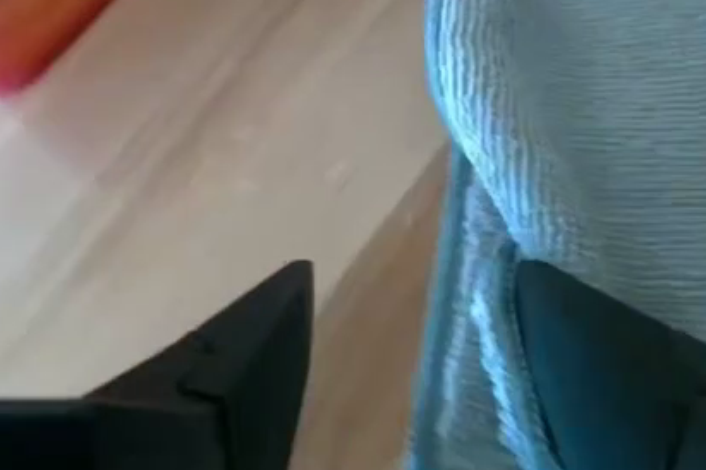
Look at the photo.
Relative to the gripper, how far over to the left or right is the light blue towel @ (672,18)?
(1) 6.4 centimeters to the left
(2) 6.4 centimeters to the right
(2) 6.4 centimeters to the right
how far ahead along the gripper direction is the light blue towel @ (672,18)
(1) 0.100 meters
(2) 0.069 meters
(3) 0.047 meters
(3) 0.047 meters
